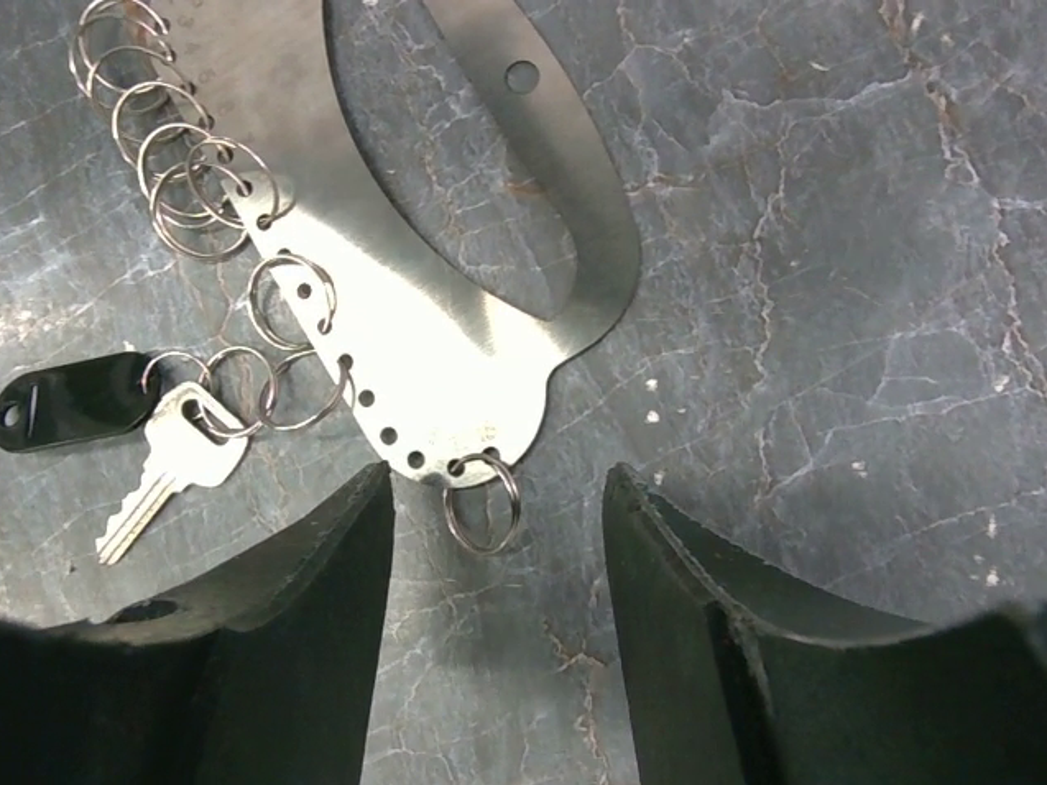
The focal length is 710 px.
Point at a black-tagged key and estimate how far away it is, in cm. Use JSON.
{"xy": [69, 403], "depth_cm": 17.9}
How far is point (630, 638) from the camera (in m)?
0.110
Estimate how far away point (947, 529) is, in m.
0.149
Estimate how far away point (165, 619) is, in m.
0.070
